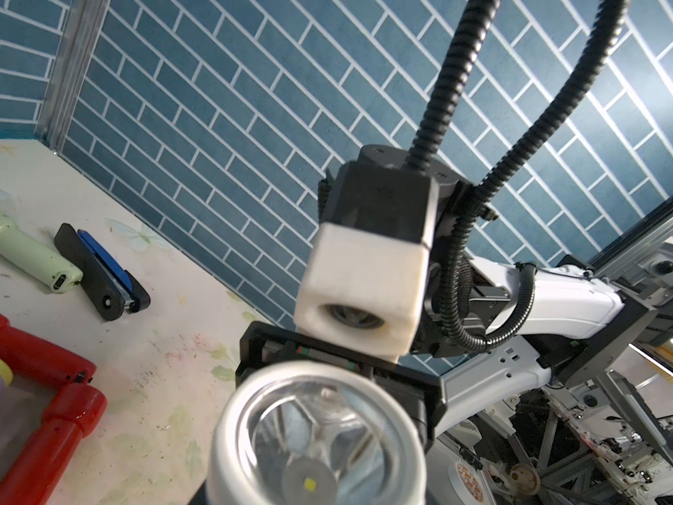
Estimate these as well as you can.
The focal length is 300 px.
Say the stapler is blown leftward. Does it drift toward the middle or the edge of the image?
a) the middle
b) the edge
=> b
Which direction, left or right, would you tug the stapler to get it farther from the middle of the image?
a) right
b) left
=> b
